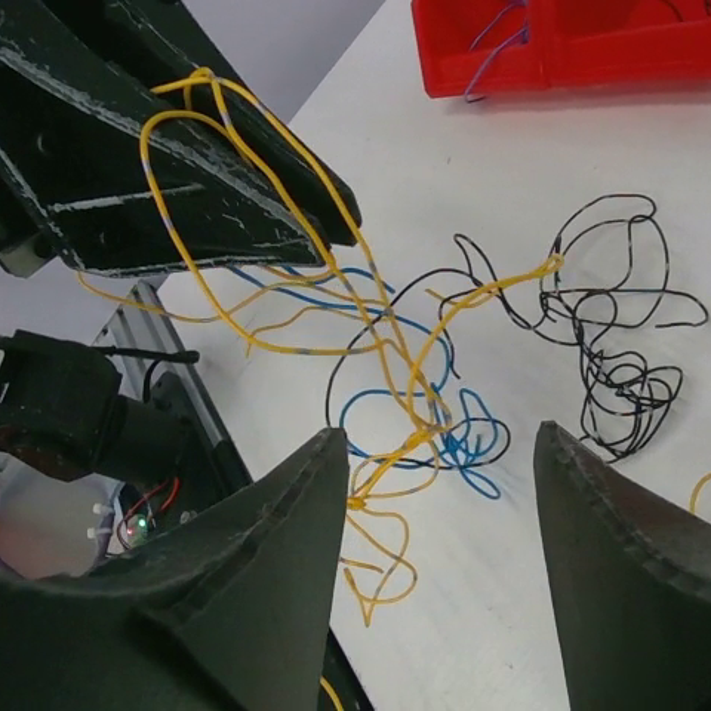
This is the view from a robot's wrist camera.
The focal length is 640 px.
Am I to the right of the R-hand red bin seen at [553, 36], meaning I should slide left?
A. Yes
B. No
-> B.
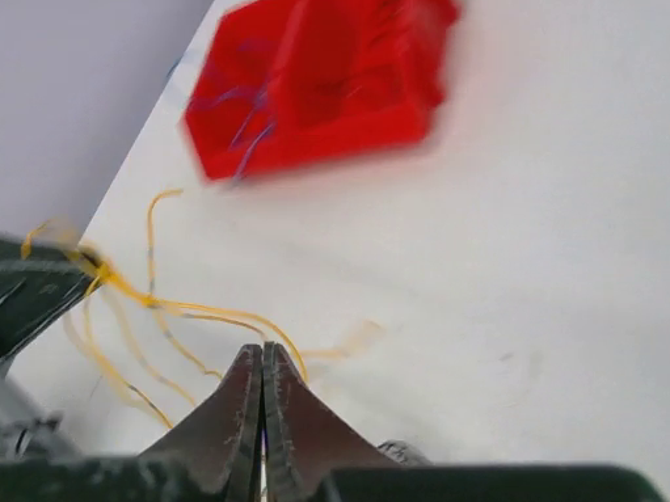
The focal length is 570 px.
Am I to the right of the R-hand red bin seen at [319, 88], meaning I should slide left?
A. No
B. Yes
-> A.
